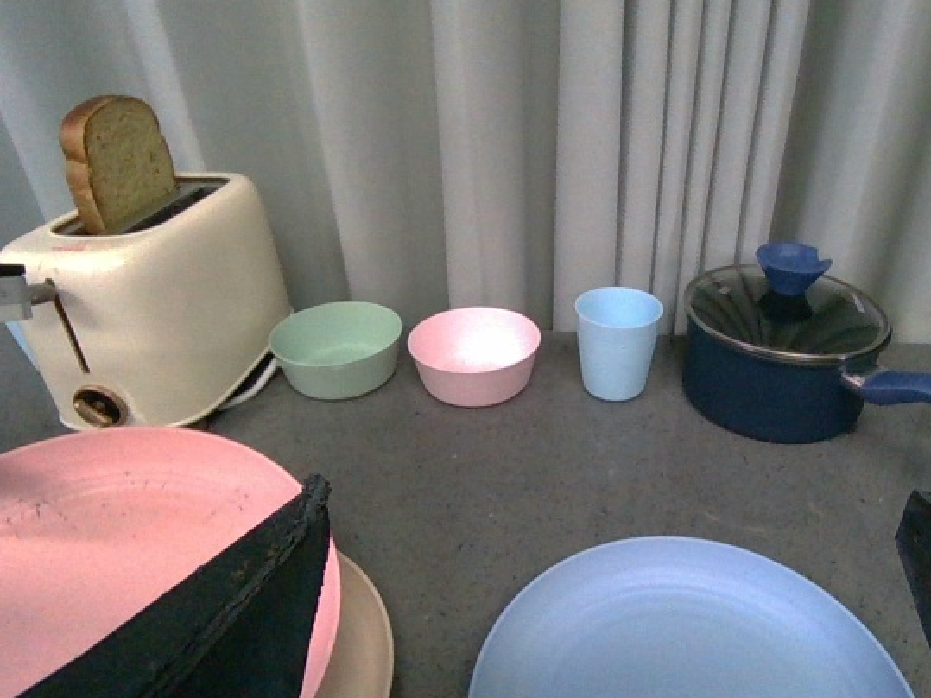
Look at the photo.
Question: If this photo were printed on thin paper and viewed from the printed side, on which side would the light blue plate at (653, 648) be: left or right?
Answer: right

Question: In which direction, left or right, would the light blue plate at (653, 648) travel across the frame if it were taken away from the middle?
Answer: right

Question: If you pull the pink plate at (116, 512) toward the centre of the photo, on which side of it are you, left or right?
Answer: right

